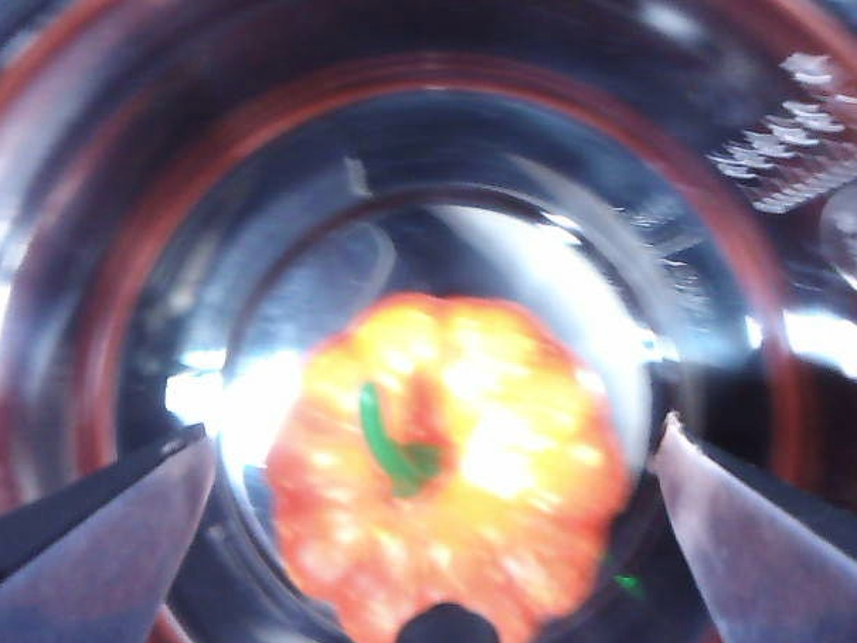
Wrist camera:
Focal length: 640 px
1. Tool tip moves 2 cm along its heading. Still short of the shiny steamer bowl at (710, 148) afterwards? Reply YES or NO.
YES
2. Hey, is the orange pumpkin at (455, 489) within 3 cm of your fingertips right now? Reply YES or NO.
YES
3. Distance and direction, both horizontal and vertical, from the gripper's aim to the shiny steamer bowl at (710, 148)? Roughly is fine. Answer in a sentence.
Getting the TCP in line with the shiny steamer bowl at (710, 148) takes 7 cm right and 5 cm up.
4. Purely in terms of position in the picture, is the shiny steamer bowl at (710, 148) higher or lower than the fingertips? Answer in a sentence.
The shiny steamer bowl at (710, 148) is higher in the picture.
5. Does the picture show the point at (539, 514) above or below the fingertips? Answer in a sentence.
In the picture, the point at (539, 514) is below the fingertips.
